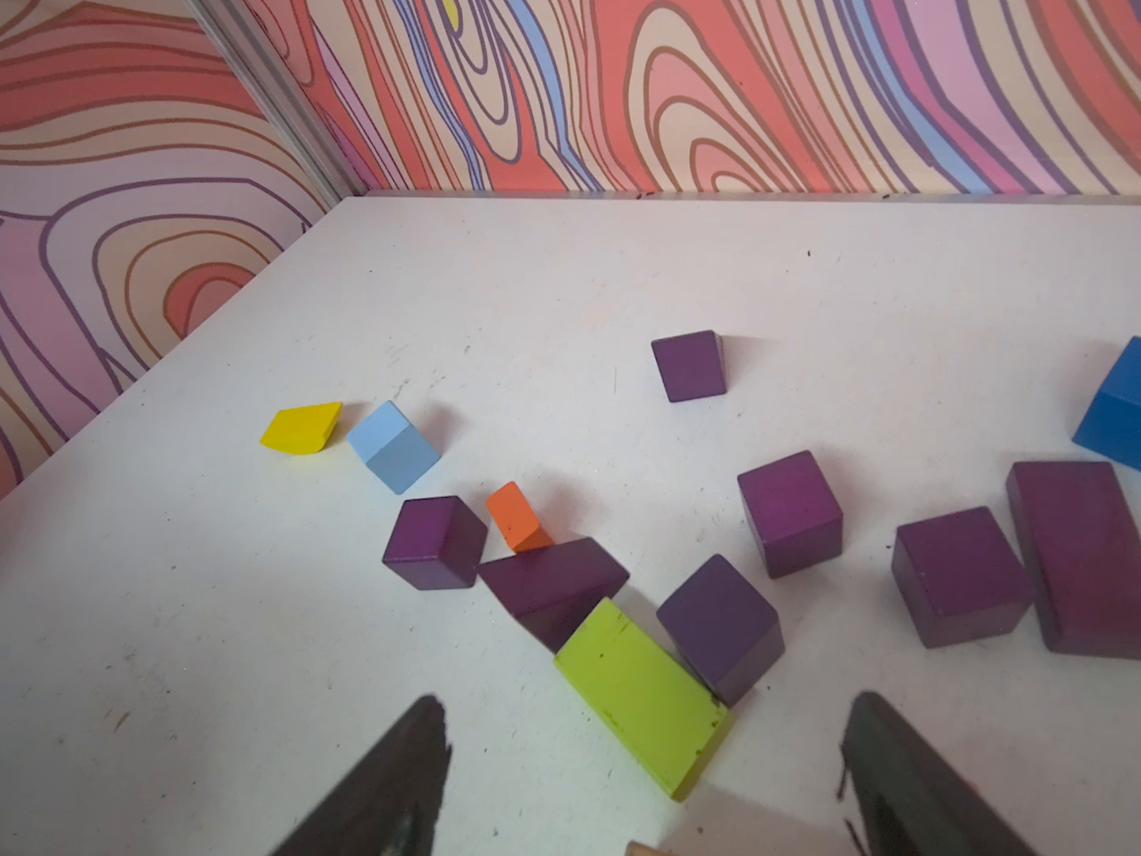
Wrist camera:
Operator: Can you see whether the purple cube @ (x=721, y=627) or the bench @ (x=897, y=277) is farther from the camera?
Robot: bench
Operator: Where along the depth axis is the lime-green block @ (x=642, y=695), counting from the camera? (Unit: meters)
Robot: 0.184
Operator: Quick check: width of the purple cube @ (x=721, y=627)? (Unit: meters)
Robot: 0.039
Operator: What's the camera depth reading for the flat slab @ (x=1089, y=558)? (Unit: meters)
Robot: 0.170
